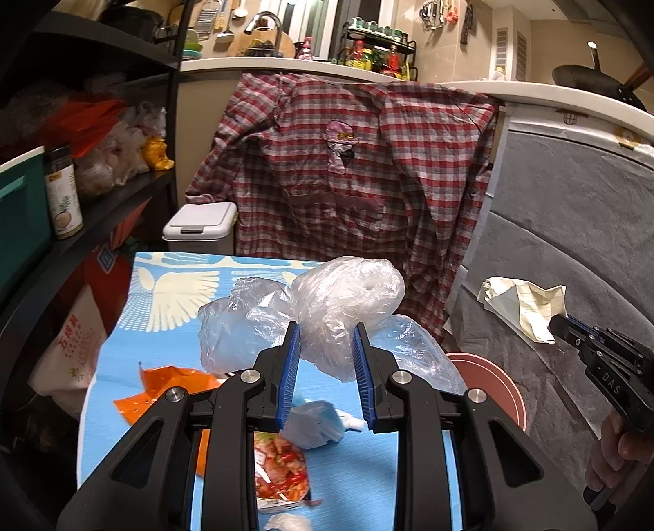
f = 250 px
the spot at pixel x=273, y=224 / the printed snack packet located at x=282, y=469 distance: 76.3 centimeters.
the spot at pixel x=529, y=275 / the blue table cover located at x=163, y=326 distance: 65.7 centimeters.
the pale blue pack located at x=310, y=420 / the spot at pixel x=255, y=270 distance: 33.6 centimeters.
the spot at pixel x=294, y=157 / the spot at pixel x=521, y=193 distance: 60.9 centimeters.
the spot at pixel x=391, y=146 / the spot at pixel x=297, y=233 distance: 42.9 centimeters.
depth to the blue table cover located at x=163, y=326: 33.3 centimeters.
